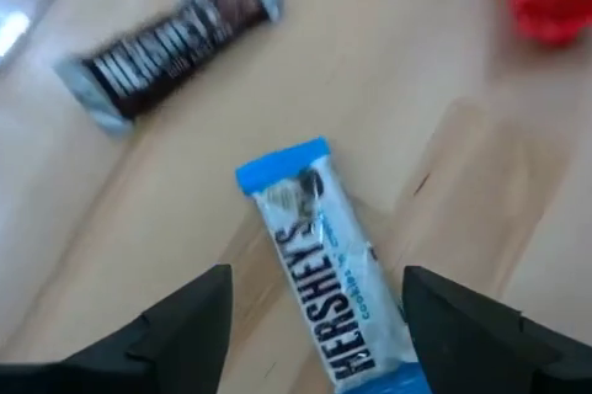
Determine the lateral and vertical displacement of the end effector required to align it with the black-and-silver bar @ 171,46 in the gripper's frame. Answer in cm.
Left: 5.1 centimetres and up: 6.3 centimetres.
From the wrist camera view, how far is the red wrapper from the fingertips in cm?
Roughly 11.7 centimetres.
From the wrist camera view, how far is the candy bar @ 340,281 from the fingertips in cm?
Roughly 1.8 centimetres.
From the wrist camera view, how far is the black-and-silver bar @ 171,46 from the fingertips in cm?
Roughly 10.0 centimetres.
